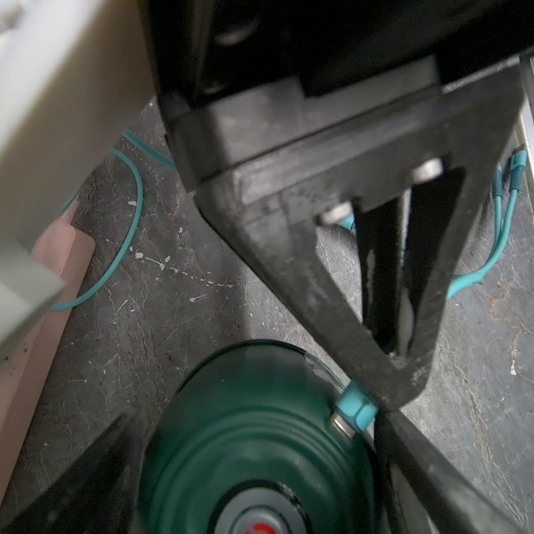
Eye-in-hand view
in-plane offset from the gripper axis to the plug @ 354,410 = Right by 26 mm, then up by 14 mm.
